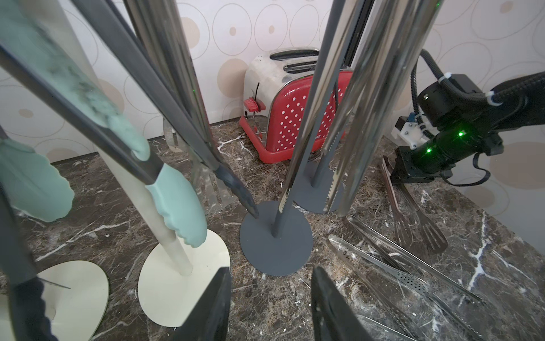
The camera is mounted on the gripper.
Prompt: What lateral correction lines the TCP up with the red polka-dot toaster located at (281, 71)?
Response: Right 2.2 centimeters.

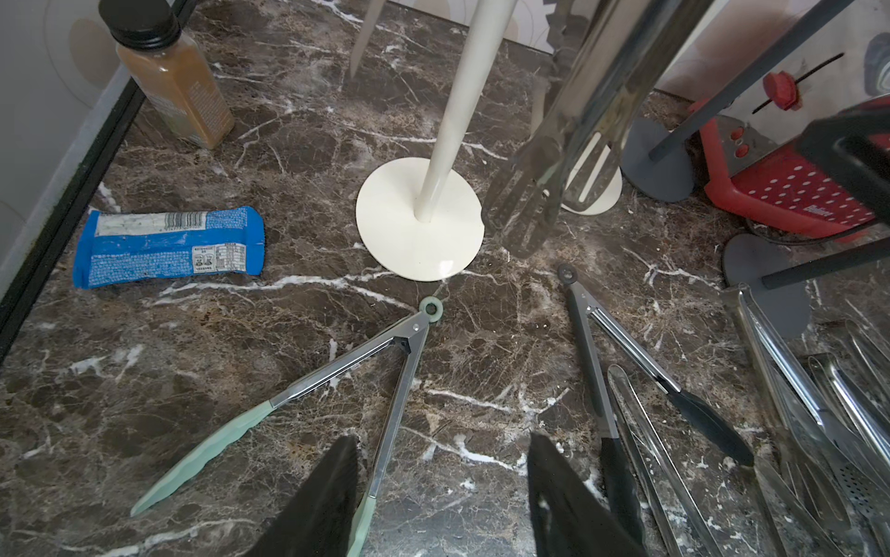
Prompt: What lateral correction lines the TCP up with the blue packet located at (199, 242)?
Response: Left 20.6 centimeters.

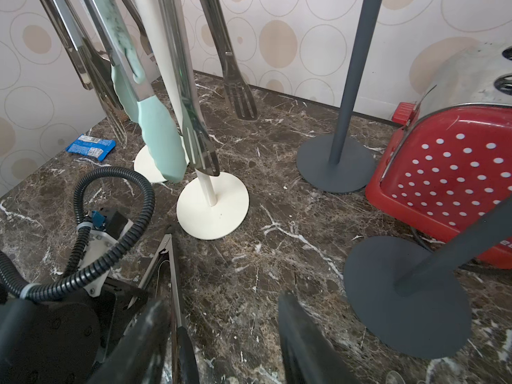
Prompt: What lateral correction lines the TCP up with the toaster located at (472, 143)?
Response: Right 25.4 centimeters.

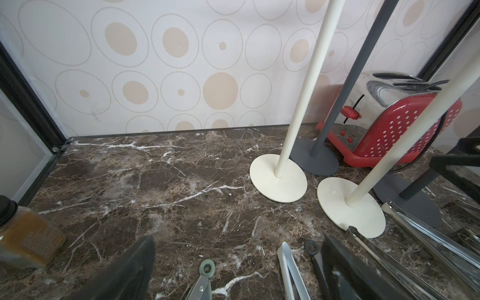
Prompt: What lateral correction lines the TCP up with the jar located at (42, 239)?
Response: Left 26.6 centimeters.

